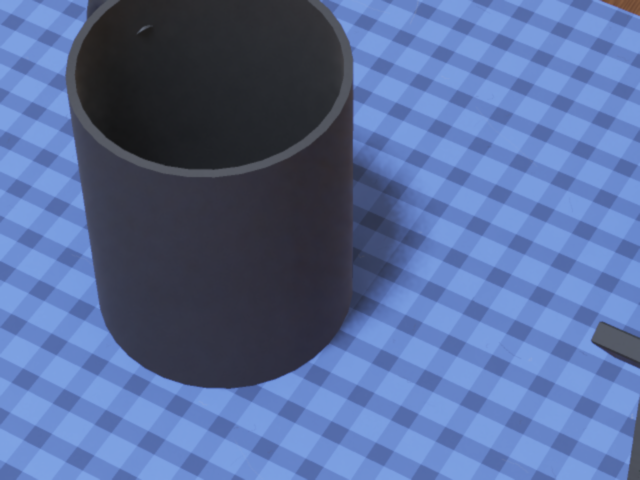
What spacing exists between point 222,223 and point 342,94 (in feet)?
0.18

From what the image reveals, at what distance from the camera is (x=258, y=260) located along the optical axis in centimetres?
68.6

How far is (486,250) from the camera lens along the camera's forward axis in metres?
0.78

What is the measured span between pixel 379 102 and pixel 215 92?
0.09 m

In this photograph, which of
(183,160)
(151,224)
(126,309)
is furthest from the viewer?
(183,160)

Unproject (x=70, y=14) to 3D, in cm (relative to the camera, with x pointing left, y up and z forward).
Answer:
(9.9, 9.0, 85.1)

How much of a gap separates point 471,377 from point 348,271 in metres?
0.06

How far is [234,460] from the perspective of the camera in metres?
0.72

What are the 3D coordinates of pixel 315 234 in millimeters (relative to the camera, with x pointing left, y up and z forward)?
(1, 2, 694)

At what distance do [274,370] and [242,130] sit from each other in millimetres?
90

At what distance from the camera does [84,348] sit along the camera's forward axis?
0.75 meters

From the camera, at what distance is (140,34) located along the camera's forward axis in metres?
0.71

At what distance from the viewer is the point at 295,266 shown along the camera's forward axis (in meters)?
0.70

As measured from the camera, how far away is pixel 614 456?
0.72 metres

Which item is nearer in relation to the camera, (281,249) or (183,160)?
(281,249)

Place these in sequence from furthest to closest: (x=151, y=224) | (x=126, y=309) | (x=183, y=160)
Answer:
(x=183, y=160) → (x=126, y=309) → (x=151, y=224)

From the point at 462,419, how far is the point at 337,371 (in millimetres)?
47

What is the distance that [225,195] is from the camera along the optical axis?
657 millimetres

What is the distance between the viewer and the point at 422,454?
0.72 m

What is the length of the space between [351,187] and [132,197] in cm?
8.3

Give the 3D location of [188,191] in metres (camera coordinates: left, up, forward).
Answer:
(0.040, 0.015, 0.655)
